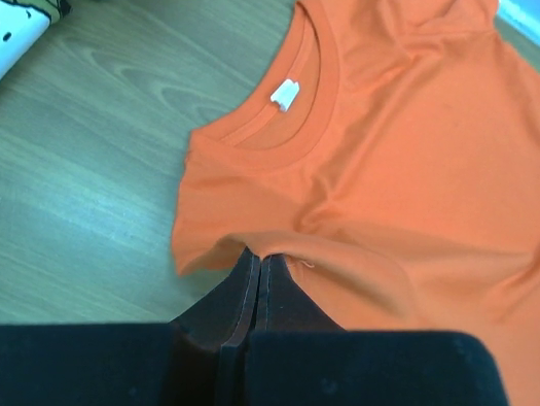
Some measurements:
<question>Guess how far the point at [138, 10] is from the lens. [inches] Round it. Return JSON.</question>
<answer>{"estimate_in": 14}</answer>
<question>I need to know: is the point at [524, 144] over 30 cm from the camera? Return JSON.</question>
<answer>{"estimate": true}</answer>
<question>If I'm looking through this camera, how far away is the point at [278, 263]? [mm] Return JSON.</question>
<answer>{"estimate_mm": 123}</answer>
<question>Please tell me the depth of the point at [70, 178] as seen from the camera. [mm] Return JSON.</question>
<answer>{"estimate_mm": 316}</answer>
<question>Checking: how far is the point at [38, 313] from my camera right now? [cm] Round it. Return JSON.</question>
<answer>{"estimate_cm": 29}</answer>
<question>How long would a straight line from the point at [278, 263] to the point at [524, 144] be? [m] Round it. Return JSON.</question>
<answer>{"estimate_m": 0.46}</answer>
